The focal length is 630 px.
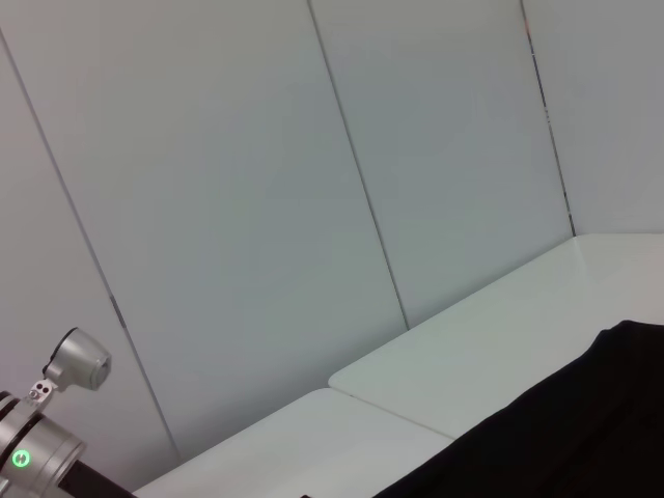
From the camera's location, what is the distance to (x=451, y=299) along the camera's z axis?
102.7 centimetres

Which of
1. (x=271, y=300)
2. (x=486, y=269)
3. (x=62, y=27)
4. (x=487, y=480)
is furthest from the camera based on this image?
(x=486, y=269)

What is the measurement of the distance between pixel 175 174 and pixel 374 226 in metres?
0.303

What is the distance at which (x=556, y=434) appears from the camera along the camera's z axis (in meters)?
0.596

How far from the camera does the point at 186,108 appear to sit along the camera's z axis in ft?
2.658

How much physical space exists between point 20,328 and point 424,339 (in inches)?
20.95

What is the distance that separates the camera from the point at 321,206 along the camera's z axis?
0.908 m

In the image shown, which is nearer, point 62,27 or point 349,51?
point 62,27

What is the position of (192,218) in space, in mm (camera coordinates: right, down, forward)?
(-192, -44, 830)

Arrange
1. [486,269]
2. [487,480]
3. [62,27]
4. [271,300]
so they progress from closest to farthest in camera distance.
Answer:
1. [487,480]
2. [62,27]
3. [271,300]
4. [486,269]

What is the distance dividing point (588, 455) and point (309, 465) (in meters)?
0.293

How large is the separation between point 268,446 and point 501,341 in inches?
12.91

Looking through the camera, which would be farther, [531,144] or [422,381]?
[531,144]

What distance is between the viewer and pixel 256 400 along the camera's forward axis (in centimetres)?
89.8

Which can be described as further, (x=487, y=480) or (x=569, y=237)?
(x=569, y=237)

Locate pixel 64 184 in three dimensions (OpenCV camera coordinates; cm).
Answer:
(-32.8, -8.1, 76.0)

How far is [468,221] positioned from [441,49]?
273 millimetres

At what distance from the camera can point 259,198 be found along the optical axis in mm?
867

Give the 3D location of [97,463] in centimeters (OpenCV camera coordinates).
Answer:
(-30.9, 27.1, 81.2)

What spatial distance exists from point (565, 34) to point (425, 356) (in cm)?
54.5

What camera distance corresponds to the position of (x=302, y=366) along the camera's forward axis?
92.3 cm

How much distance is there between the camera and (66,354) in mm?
521

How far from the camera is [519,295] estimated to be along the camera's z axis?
96.0cm
